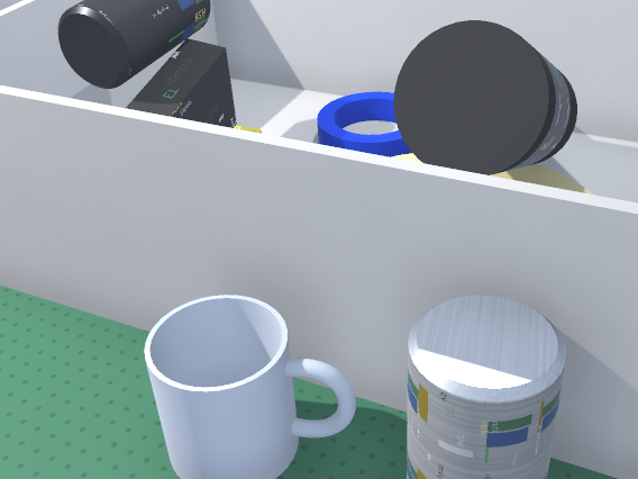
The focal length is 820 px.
Seen from the camera, the bottle at (482,100) lies at a depth of 0.459 m.
Seen from the camera, the can at (134,21) lies at a depth of 0.612 m.
Seen from the camera, the mug at (240,415) lies at a depth of 0.422 m.
Seen from the camera, the point at (129,88) lies at a depth of 0.783 m.
Seen from the camera, the point at (206,29) lies at a depth of 0.877 m.
Seen from the camera, the point at (450,7) lies at a depth of 0.760 m.
The point at (137,341) is at a depth of 0.566 m.
The range from the camera to the point at (298,280) is 0.477 m.
